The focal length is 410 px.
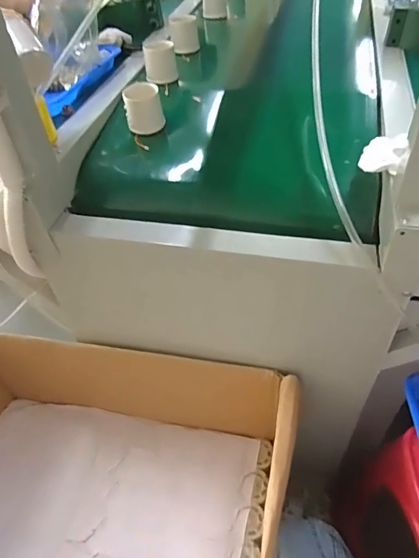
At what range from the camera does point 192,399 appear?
2.701ft

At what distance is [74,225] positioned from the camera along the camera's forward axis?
547 mm

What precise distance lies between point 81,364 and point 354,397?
0.476m

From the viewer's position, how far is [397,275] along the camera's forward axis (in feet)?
1.447

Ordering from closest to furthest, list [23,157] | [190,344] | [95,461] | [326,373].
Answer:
[23,157], [326,373], [190,344], [95,461]

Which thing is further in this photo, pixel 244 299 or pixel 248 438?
pixel 248 438

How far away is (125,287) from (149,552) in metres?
0.436

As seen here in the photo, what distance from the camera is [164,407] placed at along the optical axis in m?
0.825

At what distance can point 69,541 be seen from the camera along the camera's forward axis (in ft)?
2.255

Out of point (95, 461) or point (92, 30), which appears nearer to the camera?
point (92, 30)

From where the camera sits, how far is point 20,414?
0.852 metres

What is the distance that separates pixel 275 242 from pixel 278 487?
0.300 meters

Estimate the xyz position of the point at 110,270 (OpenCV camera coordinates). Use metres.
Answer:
(-0.147, -0.013, 0.612)

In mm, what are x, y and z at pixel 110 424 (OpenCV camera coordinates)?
(-199, 293, 832)

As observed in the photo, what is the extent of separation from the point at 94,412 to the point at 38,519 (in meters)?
0.209

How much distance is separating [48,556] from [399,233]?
28.45 inches

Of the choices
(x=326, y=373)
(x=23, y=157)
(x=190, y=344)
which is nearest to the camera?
(x=23, y=157)

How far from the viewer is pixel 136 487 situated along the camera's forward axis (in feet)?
2.444

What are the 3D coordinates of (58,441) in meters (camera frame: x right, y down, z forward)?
(-0.295, 0.318, 0.807)

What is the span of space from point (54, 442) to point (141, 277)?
1.363 feet

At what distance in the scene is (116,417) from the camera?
2.757 ft

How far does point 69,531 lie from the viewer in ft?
2.287

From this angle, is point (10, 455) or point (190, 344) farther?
point (10, 455)
